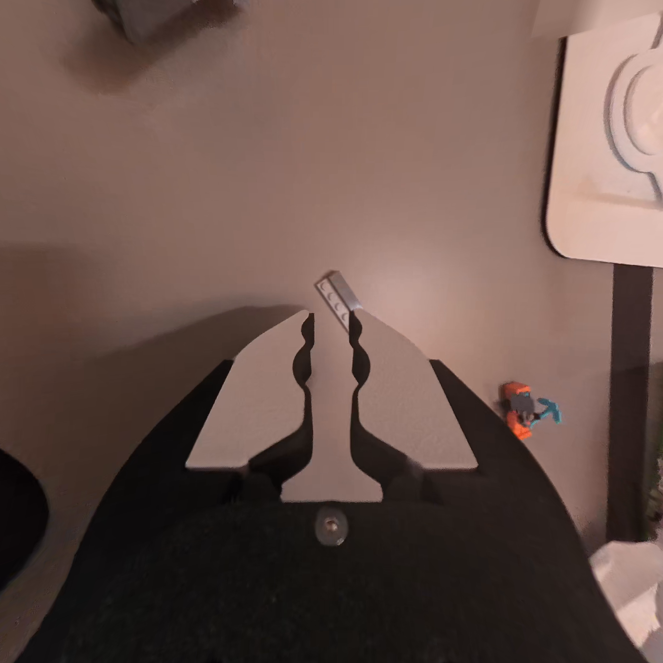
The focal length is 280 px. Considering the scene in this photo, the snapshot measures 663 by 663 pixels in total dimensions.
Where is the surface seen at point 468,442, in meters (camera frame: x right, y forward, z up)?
(0.034, 0.068, -0.027)

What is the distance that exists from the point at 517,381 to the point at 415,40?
0.247 m

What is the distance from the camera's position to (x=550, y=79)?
0.655 ft

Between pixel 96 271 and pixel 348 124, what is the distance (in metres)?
0.167

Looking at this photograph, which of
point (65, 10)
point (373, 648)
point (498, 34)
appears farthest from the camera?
point (498, 34)

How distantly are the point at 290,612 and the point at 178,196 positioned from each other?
180 mm

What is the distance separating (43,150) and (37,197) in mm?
23

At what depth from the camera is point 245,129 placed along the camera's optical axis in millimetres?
158

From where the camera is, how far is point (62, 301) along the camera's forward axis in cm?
14.7

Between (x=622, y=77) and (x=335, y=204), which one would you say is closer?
(x=335, y=204)

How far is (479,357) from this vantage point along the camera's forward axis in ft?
0.696

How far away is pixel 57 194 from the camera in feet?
0.463

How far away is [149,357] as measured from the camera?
15.9 centimetres

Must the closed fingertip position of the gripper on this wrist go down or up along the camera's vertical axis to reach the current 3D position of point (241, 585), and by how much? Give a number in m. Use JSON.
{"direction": "down", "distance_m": 0.047}

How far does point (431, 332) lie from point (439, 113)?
0.145 meters

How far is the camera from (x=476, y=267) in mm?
203

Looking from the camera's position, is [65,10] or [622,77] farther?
[622,77]

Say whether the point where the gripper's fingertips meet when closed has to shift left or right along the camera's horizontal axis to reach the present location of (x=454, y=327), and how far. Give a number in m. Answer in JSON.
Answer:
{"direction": "right", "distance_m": 0.090}

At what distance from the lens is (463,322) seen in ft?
0.674

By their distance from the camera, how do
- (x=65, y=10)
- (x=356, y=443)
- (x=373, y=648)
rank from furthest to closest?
(x=65, y=10)
(x=356, y=443)
(x=373, y=648)

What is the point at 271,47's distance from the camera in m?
0.156

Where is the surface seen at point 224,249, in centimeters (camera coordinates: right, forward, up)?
(-6.3, 16.2, 4.8)

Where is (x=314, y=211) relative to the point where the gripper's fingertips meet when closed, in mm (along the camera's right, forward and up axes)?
(-11, 28, 66)

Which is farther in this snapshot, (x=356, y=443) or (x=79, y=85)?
(x=79, y=85)

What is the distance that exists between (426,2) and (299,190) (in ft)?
0.468

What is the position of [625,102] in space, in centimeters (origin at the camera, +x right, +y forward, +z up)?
(21.8, 20.7, 17.0)

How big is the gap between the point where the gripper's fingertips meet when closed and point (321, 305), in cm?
3.7
